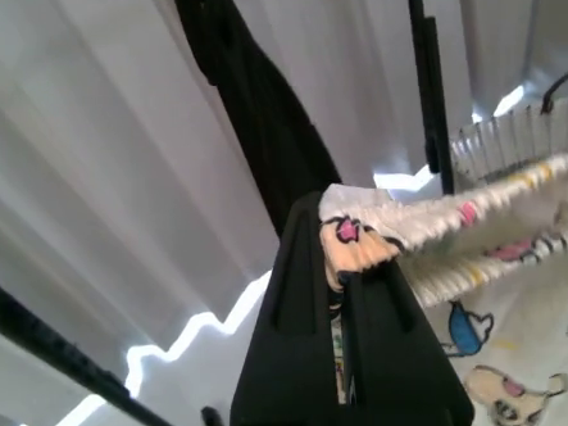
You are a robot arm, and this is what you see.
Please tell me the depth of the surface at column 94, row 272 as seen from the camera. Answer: 38.9 inches
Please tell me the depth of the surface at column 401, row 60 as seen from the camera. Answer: 43.4 inches
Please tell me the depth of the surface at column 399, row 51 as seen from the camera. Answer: 42.8 inches
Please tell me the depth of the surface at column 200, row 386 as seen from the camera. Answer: 43.7 inches
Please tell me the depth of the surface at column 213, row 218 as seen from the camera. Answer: 41.8 inches
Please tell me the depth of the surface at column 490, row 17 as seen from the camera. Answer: 48.7 inches
